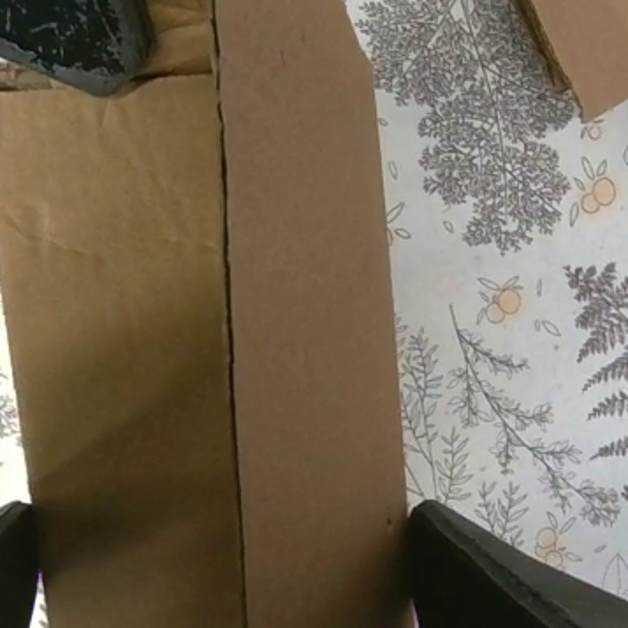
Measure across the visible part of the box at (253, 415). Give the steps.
True size ~ 7.0 cm
Opposite edges: (23, 436), (398, 403)
Apparent size = sqrt((398 - 23)**2 + (436 - 403)**2) = 376 px
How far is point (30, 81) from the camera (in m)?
0.125
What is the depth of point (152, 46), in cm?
11.6
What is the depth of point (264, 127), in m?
0.116
